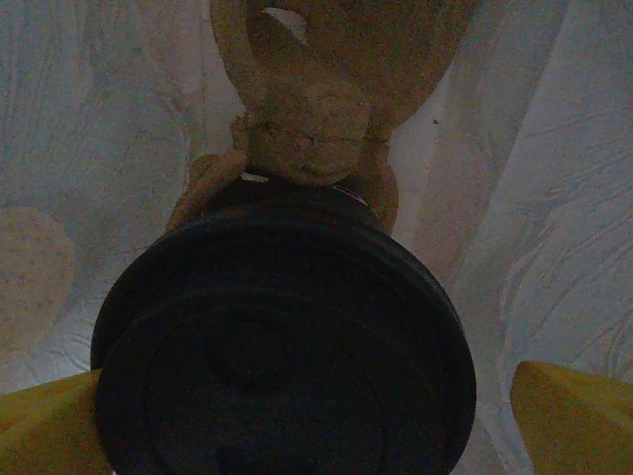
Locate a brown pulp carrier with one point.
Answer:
[307, 130]

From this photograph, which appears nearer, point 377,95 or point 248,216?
point 248,216

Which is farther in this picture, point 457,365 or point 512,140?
point 512,140

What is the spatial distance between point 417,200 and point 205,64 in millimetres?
118

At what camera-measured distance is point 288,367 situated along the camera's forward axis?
0.078 m

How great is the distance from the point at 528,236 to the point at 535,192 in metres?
0.024

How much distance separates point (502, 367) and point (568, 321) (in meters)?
0.048

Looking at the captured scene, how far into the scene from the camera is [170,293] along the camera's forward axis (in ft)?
0.251

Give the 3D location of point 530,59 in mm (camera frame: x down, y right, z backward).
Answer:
(-77, 92, -166)

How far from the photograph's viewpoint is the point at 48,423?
0.067 meters

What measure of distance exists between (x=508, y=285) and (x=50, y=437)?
20.9 cm

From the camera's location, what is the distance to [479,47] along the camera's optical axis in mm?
164

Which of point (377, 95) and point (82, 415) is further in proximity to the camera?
point (377, 95)

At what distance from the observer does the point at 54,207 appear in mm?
201

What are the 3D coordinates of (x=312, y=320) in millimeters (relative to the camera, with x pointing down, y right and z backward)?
(16, -1, -74)

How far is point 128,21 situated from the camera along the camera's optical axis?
0.165 m

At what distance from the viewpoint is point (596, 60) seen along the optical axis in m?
0.165

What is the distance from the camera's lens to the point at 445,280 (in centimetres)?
21.1
